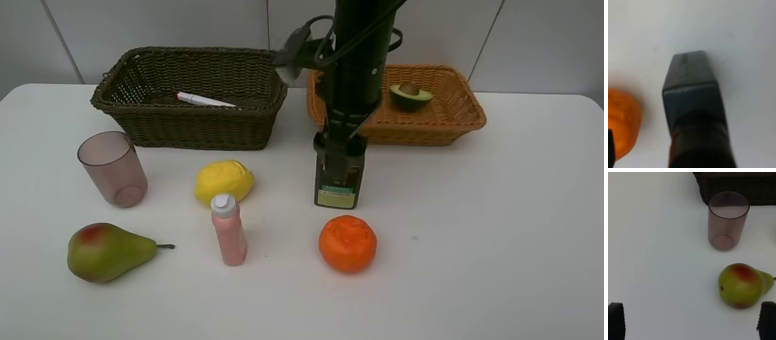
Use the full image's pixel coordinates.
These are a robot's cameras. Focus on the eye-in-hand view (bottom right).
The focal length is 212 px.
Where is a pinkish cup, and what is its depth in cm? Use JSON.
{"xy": [727, 219], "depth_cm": 29.7}
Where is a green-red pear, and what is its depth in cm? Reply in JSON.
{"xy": [743, 284], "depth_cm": 27.6}
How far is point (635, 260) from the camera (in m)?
0.366
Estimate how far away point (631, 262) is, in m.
0.364
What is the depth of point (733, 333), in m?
0.296
